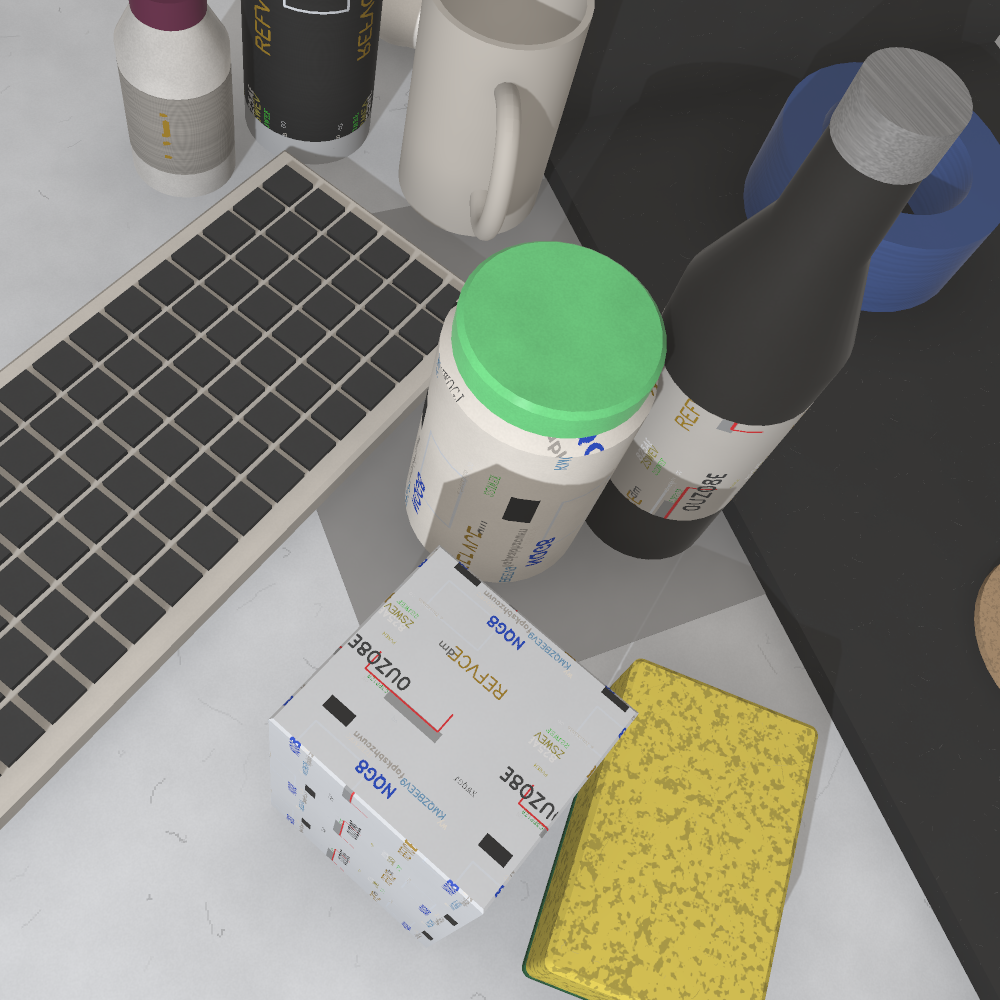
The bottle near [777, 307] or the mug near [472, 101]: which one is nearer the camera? The bottle
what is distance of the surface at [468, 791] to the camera ~0.285 metres
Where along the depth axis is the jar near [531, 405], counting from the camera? ~0.327 metres
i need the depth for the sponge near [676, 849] ~0.370 metres
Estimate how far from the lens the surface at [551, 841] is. ~0.403 metres
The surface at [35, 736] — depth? ~0.370 metres
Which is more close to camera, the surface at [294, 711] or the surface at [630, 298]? The surface at [294, 711]
